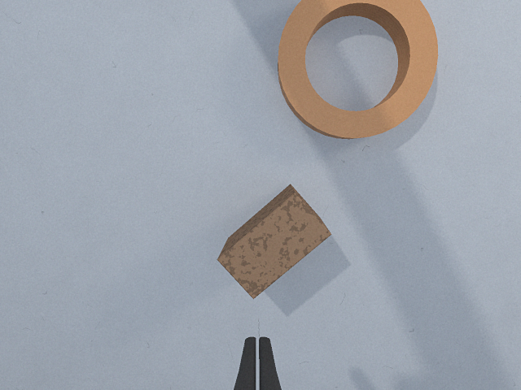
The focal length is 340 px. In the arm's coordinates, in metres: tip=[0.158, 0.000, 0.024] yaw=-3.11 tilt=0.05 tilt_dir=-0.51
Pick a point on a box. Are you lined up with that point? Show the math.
Box: pixel (273, 241)
Going straight down, the gripper lands at: (264, 254)
Error right in the image ≈ 0.005 m
Error up in the image ≈ 0.010 m
Image right, in the arm's axes = (cos(yaw), sin(yaw)) = (cos(-3.11), sin(-3.11)) = (-1.000, -0.032)
Image up, in the arm's axes = (-sin(yaw), cos(yaw)) = (0.032, -1.000)
Move = error right · image right + error up · image up = 0.005 · (-1.000, -0.032) + 0.010 · (0.032, -1.000) = (-0.005, -0.010) m
Goal = tip + move = (0.158, 0.000) + (-0.005, -0.010) = (0.153, -0.010) m
Distance to move = √((-0.005)² + (-0.010)²) = 0.011 m
Lined up (within 0.02 m)? 0.011 < 0.02, so yes
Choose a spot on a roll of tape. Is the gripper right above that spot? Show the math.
Roll of tape: pixel (407, 84)
Going straight down, the gripper lands at: (264, 254)
Error right in the image ≈ 0.103 m
Error up in the image ≈ 0.120 m
Image right, in the arm's axes = (cos(yaw), sin(yaw)) = (cos(-3.11), sin(-3.11)) = (-1.000, -0.032)
Image up, in the arm's axes = (-sin(yaw), cos(yaw)) = (0.032, -1.000)
Move = error right · image right + error up · image up = 0.103 · (-1.000, -0.032) + 0.120 · (0.032, -1.000) = (-0.099, -0.123) m
Goal = tip + move = (0.158, 0.000) + (-0.099, -0.123) = (0.059, -0.123) m
Distance to move = √((-0.099)² + (-0.123)²) = 0.158 m
Lined up (within 0.02 m)? 0.158 ≥ 0.02, so no
